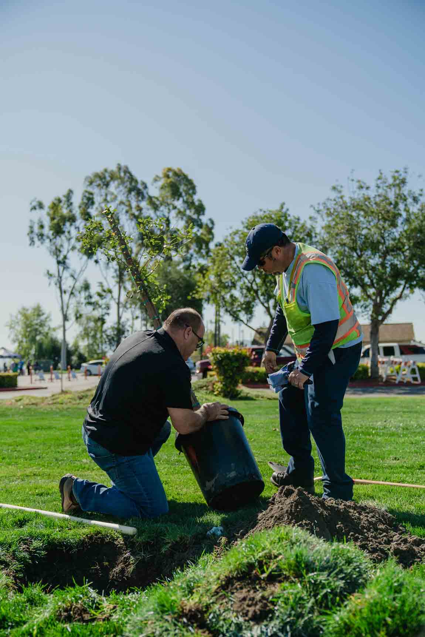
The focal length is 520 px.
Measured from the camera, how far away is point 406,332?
53281 millimetres

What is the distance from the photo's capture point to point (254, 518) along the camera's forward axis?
3090 millimetres

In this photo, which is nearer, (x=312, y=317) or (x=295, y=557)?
(x=295, y=557)

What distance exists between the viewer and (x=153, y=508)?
3676 mm

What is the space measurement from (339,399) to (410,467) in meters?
2.12

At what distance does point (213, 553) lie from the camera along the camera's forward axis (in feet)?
8.80

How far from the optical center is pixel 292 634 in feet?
6.07

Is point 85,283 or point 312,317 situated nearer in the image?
point 312,317

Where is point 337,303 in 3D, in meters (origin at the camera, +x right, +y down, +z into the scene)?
(0.86, -0.10, 3.57)

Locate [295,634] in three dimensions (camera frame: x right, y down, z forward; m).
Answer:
(0.30, 1.13, 1.84)

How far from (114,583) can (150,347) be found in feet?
4.80

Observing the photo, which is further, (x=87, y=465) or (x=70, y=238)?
(x=70, y=238)

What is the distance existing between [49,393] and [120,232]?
1719 cm

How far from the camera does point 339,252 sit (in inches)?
976

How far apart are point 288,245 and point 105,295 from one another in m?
34.4

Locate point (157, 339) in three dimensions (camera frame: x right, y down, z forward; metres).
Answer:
(-0.39, 0.15, 3.66)

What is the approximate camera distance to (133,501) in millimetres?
3701

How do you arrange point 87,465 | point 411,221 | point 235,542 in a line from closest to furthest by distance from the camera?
point 235,542, point 87,465, point 411,221

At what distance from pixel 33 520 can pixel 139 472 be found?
0.75m

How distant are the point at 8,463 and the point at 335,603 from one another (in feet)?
15.7

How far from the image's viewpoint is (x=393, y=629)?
1782mm

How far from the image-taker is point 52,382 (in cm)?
3412

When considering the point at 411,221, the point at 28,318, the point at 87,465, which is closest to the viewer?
the point at 87,465
